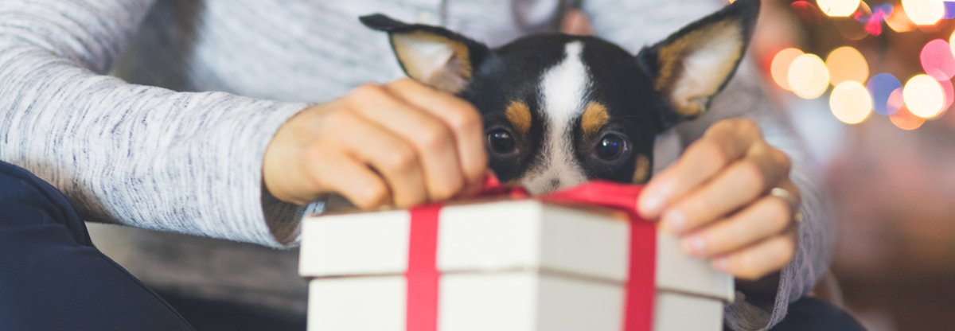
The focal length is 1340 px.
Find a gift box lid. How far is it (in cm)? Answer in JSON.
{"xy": [501, 246], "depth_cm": 61.0}
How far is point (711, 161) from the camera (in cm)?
65.4
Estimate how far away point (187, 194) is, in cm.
78.2
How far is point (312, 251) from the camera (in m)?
0.67
